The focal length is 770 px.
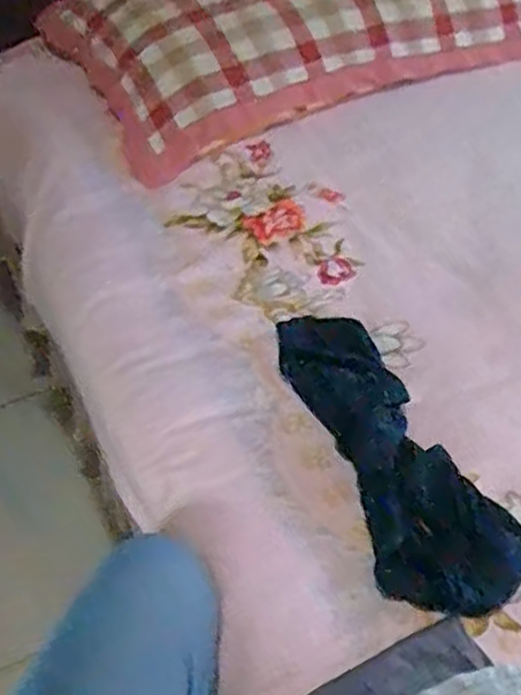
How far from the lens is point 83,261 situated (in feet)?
3.162

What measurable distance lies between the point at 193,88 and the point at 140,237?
231 mm

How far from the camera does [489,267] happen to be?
0.902 meters

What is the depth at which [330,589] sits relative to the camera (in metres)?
0.651

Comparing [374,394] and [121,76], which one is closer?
[374,394]

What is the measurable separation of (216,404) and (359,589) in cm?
25.4

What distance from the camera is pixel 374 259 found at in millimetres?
938

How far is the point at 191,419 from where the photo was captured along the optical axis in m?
0.805

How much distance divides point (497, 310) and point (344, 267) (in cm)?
19.1

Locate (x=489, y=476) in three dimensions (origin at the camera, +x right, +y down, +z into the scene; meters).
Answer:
(0.215, 0.122, 0.718)

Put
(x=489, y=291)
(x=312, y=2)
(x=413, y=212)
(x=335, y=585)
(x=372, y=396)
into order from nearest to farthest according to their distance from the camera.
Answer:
(x=335, y=585) < (x=372, y=396) < (x=489, y=291) < (x=413, y=212) < (x=312, y=2)

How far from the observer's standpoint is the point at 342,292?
0.925 meters

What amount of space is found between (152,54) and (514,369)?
62.6cm

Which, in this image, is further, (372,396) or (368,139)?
(368,139)

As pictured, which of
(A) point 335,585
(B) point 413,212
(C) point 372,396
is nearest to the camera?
(A) point 335,585

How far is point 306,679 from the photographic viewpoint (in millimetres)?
600

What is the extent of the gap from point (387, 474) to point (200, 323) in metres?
0.293

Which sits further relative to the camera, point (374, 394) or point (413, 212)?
point (413, 212)

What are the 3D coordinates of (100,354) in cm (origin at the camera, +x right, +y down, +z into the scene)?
(-18.6, 0.9, 90.3)

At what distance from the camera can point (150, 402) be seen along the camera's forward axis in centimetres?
83.8

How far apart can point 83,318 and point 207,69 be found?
1.249 ft

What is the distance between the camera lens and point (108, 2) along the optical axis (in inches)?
46.40

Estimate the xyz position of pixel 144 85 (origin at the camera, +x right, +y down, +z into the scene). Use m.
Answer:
(-0.155, -0.347, 1.066)
